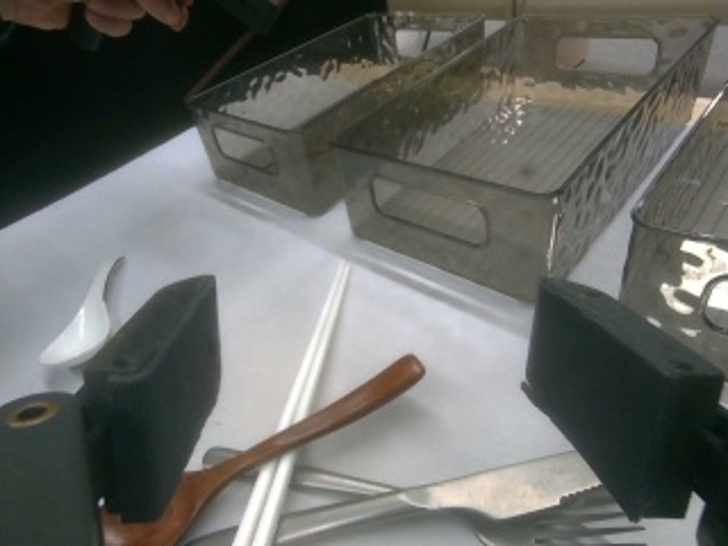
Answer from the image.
Prompt: Which has the lower depth value, the spot at pixel (x=319, y=162) or the spot at pixel (x=590, y=399)?
Response: The spot at pixel (x=590, y=399).

Prompt: How much larger is the depth of the spot at pixel (x=617, y=73) than that of the spot at pixel (x=117, y=417)?
Response: 37.0 centimetres.

Prompt: how far between the spot at pixel (x=617, y=73) and the spot at pixel (x=590, y=399)
Response: 43.4 centimetres.

Prompt: the spot at pixel (x=490, y=192) further than 50 centimetres from cam
Response: No.

Prompt: The spot at pixel (x=319, y=162) from the spot at pixel (x=62, y=290), distance?
Response: 23.0 centimetres.

Prompt: How far back is the spot at pixel (x=62, y=290) relative to the spot at pixel (x=674, y=365), as seen by the camera?
Response: 30.8 centimetres.

Prompt: Any idea how far the spot at pixel (x=490, y=192) is from the spot at pixel (x=117, y=417)?
Response: 22.6 centimetres.

